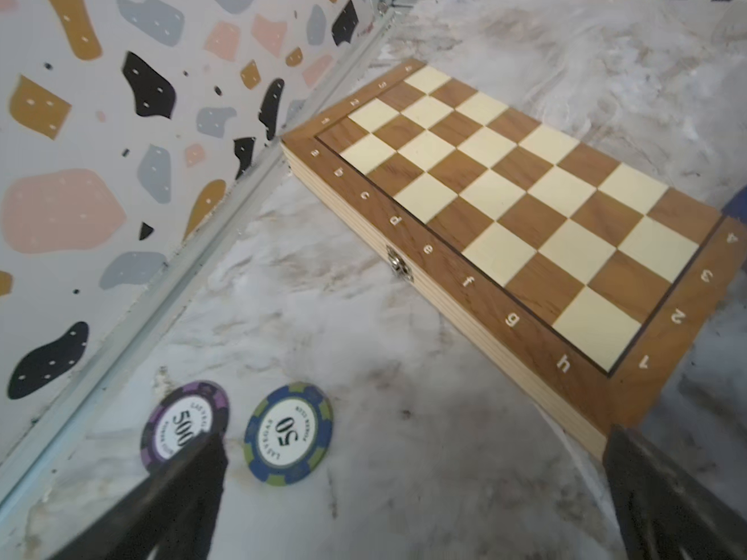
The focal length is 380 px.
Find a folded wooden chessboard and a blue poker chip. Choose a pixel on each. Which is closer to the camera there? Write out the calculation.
Folded wooden chessboard: pixel (516, 214), depth ~ 19.4 cm
Blue poker chip: pixel (288, 432), depth ~ 17.3 cm
Compare the depths: 17.3 < 19.4
Closer: blue poker chip
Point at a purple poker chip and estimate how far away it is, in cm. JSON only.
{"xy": [184, 424], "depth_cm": 18.1}
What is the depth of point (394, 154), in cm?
23.0
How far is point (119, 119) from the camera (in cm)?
25.5
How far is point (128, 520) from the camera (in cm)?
6.8
